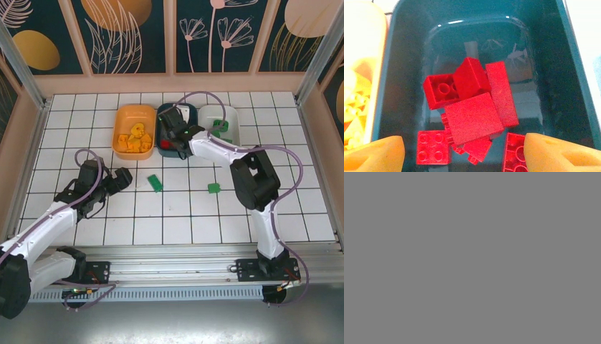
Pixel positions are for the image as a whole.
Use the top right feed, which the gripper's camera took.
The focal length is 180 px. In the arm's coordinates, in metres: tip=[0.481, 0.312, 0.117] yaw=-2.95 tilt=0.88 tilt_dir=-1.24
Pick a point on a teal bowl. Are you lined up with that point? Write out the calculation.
Teal bowl: pixel (406, 60)
Where the gripper would land if it went straight down: (475, 148)
Gap right in the image: about -0.070 m
Gap up in the image: about 0.092 m
Image right, in the arm's axes = (cos(yaw), sin(yaw)) = (cos(-2.95), sin(-2.95)) = (-0.982, -0.190)
Image up, in the arm's axes = (-sin(yaw), cos(yaw)) = (0.190, -0.982)
Move = gap right * image right + gap up * image up = -0.070 * (-0.982, -0.190) + 0.092 * (0.190, -0.982) = (0.086, -0.077) m
Goal = tip + move = (0.481, 0.312) + (0.086, -0.077) = (0.567, 0.235) m
Distance to move = sqrt(0.086^2 + (-0.077)^2) = 0.115 m
Lined up (within 0.02 m)? 0.115 >= 0.02, so no
